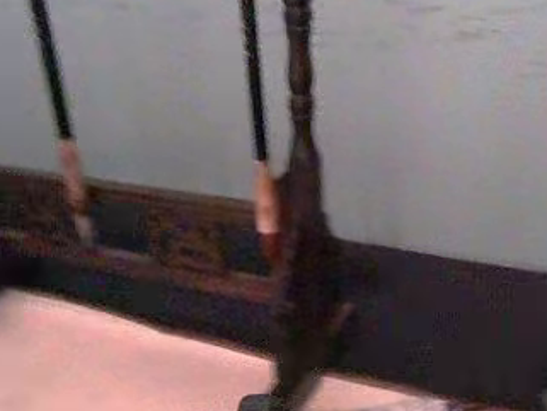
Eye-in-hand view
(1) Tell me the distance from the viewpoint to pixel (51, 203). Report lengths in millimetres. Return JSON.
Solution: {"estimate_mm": 426}
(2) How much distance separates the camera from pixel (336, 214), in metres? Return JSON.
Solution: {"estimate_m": 0.53}
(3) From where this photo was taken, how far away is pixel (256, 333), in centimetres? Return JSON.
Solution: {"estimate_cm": 43}
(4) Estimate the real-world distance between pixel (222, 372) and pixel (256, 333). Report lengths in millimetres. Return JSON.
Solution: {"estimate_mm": 38}
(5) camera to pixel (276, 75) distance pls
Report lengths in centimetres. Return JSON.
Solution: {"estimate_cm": 51}
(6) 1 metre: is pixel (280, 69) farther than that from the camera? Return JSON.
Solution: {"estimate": false}
